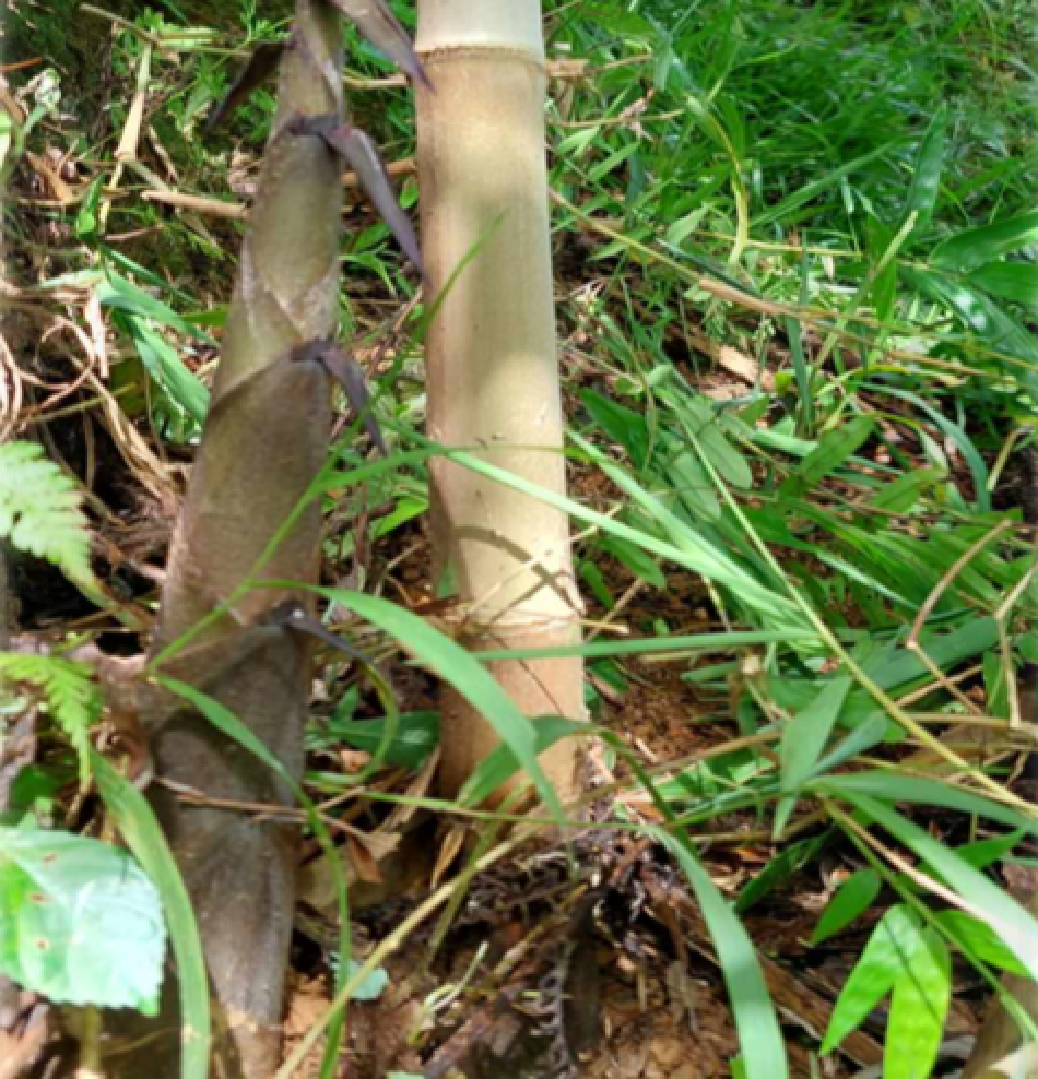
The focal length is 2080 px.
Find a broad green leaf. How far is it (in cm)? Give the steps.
Location: (875, 973)
Edge pixels: (824, 1053), (912, 911)
Size in the image = √((912 − 824)² + (1053 − 911)²) = 167 px
True size ≈ 9.1 cm
Distance from the camera = focal length × true size ÷ size in the image = 2080 × 9.1 ÷ 167 = 113.3 cm
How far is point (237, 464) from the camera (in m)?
1.065
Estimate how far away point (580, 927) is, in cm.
121.1
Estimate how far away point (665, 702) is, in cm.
148.8
